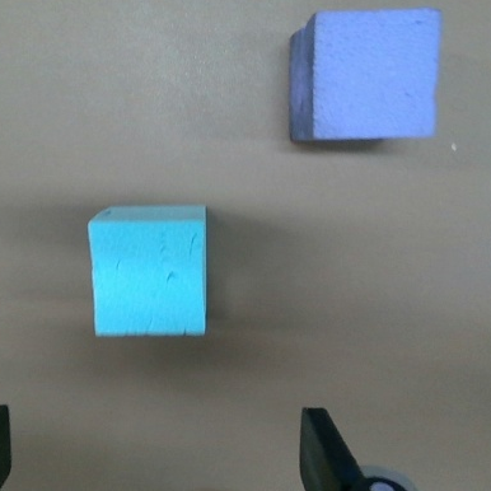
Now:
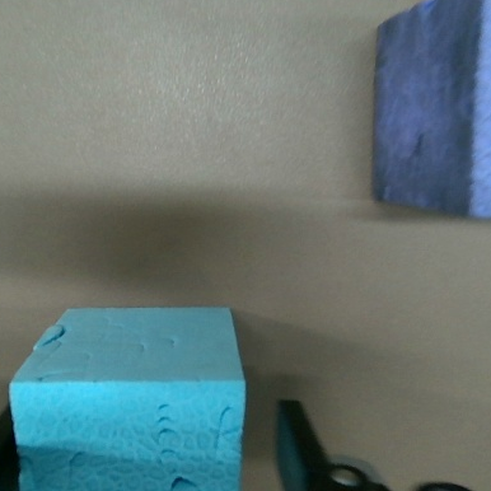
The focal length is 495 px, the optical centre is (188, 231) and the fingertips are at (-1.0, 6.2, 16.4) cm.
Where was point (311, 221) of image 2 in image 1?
[252, 154]
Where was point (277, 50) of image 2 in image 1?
[231, 52]
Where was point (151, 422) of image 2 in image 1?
[157, 244]
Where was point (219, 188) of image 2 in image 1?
[198, 134]
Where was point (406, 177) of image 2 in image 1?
[298, 123]
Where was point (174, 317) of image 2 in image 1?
[172, 208]
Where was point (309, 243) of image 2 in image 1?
[252, 166]
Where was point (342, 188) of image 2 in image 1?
[271, 133]
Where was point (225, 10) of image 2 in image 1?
[200, 30]
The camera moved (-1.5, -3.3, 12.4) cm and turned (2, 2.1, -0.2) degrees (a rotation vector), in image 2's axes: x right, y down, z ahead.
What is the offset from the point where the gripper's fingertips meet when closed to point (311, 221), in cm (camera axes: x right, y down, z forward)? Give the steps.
In image 1: (252, 154)
Lens distortion: small
With the camera's turn undone = (252, 154) rotated by (-2, -2.1, 0.2) degrees = (234, 172)
Shift in x = 234 - 311 = -77 px
Pixels from centre = 234 - 188 = 46 px
Depth = (focal length * move right - pixels from centre * move ahead) / shift = (495 * (-1.5) - 46 * 12.4) / (-77) = (-742.5 - 570.4) / (-77) = -1312.9 / (-77) = 17.1 cm
Right of the camera = (x - centre x) * depth / focal length = (311 - 188) * 17.1 / 495 = 4.2 cm
Down from the camera = (y - centre y) * depth / focal length = (221 - 231) * 17.1 / 495 = -0.3 cm
Offset = (right, down, depth) - fingertips = (4.2, -0.3, 17.1) - (-1.0, 6.2, 16.4) = (5.2, -6.5, 0.7) cm
Between the fingers? no
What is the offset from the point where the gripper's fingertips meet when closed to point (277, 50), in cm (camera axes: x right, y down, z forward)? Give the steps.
In image 1: (231, 52)
Lens distortion: small
With the camera's turn undone = (231, 52) rotated by (-2, -2.1, 0.2) degrees = (213, 72)
Shift in x = 213 - 277 = -64 px
Pixels from centre = 213 - 188 = 25 px
Depth = (focal length * move right - pixels from centre * move ahead) / shift = (495 * (-1.5) - 25 * 12.4) / (-64) = (-742.5 - 310) / (-64) = -1052.5 / (-64) = 16.4 cm
Right of the camera = (x - centre x) * depth / focal length = (277 - 188) * 16.4 / 495 = 2.9 cm
Down from the camera = (y - centre y) * depth / focal length = (50 - 231) * 16.4 / 495 = -6.0 cm
Offset = (right, down, depth) - fingertips = (2.9, -6.0, 16.4) - (-1.0, 6.2, 16.4) = (3.9, -12.2, 0.0) cm
Between the fingers? no
